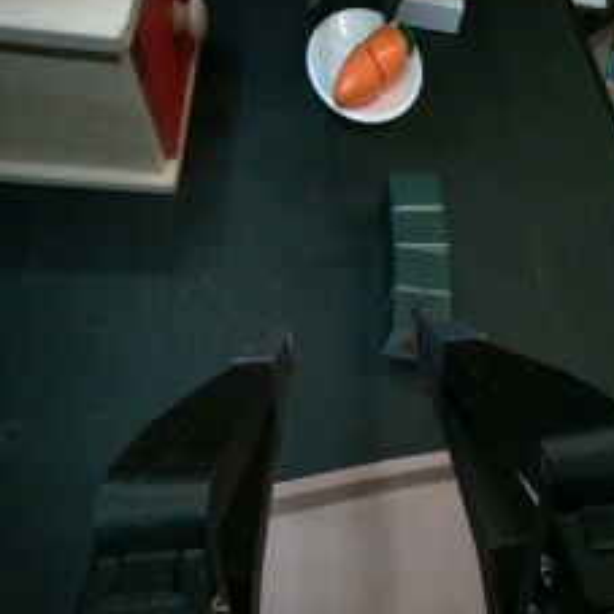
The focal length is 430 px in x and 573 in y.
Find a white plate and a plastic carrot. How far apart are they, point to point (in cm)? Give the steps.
White plate: at (334, 41), depth ≈ 37.3 cm
Plastic carrot: at (380, 63), depth ≈ 34.3 cm
Offset across the image ≈ 4.6 cm
Depth offset = 37.3 − 34.3 = 3.0 cm
Distance = √(offset across the image² + depth offset²) = √(4.6² + 3.0²) = 5.5 cm
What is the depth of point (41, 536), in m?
0.232
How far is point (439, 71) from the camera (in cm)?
37.9
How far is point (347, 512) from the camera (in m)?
0.250
